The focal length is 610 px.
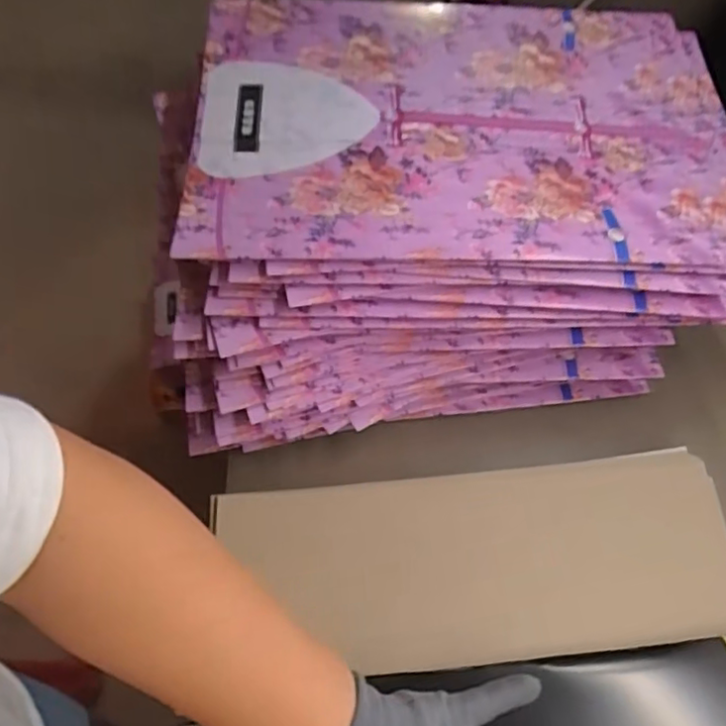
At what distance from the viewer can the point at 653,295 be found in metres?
0.444

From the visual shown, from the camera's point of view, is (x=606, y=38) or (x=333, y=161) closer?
(x=333, y=161)

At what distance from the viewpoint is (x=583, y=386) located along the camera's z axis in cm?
56.0

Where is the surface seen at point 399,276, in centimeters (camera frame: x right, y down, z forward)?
(2.7, -6.2, 44.4)

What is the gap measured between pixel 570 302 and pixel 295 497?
0.259 metres

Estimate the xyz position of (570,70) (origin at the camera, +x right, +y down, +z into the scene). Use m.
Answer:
(0.180, -0.253, 0.533)

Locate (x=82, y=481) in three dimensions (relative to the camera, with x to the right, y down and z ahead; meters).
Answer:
(-0.125, 0.053, 0.278)

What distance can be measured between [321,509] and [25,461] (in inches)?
9.72

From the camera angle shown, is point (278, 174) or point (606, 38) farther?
point (606, 38)

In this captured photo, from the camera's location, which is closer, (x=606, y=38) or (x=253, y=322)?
(x=253, y=322)

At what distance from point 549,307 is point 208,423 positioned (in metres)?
0.296

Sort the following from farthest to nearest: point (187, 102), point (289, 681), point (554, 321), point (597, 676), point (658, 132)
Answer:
point (187, 102)
point (658, 132)
point (554, 321)
point (597, 676)
point (289, 681)

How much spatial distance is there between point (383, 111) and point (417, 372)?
21.3cm

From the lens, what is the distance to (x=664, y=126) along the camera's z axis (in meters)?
0.512

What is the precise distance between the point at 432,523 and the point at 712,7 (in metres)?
0.582

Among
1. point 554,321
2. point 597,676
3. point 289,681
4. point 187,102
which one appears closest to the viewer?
point 289,681

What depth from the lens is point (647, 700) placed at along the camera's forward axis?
392 mm

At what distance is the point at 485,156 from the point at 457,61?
4.09 inches

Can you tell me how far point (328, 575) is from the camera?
1.467 feet

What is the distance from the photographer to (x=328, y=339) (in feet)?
1.543

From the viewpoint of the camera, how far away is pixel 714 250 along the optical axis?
437 mm

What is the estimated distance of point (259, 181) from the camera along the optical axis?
0.475 meters

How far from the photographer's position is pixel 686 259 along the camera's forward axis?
1.423 feet
